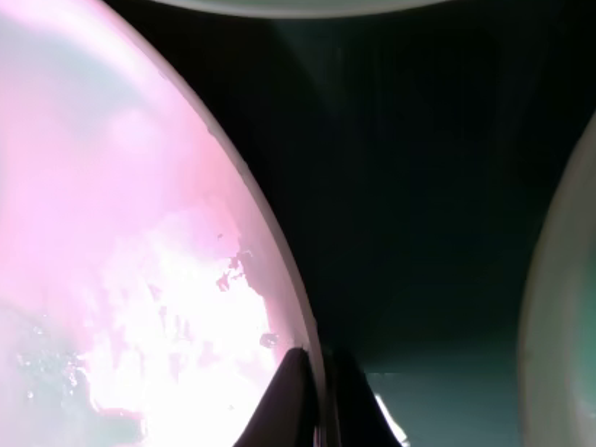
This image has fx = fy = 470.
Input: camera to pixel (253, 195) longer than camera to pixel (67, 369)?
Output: no
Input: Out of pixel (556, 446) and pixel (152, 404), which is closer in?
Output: It looks like pixel (556, 446) is nearer.
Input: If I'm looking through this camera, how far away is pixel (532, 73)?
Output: 7.7 centimetres, roughly.
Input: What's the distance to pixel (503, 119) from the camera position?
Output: It's 7.9 centimetres away.
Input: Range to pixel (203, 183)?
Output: That's 9.6 centimetres.
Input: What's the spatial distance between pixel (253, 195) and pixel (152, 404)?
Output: The distance is about 5.9 centimetres.
